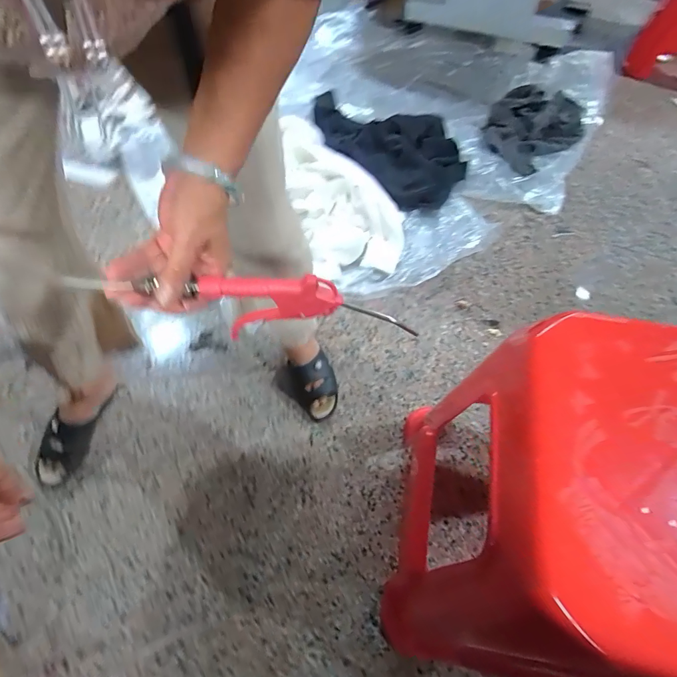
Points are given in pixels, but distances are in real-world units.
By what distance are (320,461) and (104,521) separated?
0.420 meters

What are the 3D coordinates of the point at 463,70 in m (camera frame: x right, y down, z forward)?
(0.448, -0.956, 1.482)

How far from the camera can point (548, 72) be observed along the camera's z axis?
1.448m

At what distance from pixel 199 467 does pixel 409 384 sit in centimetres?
47.6

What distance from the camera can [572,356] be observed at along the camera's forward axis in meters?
0.417

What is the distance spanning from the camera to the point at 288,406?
901 millimetres

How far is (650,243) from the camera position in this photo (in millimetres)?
1187

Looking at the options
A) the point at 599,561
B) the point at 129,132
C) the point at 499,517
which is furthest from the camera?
the point at 129,132

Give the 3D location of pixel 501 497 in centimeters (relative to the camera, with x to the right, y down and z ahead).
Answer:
(15.7, 15.3, 39.9)

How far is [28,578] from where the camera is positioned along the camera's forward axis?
0.735 meters

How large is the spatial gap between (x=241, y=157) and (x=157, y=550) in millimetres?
723

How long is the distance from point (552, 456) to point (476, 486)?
49.9cm

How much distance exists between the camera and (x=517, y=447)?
0.395 m

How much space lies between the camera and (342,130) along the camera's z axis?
4.428 ft

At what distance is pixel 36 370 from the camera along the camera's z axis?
0.915 meters

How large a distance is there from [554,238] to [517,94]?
547 mm

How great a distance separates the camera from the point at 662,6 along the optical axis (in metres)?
1.516

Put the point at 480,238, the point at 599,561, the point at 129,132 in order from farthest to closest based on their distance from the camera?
the point at 129,132 → the point at 480,238 → the point at 599,561

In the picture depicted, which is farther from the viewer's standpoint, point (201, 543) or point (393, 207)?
point (393, 207)

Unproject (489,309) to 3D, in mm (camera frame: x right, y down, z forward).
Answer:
(371, -71, 1018)

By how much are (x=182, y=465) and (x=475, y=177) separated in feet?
3.624

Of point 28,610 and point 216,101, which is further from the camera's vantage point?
point 28,610
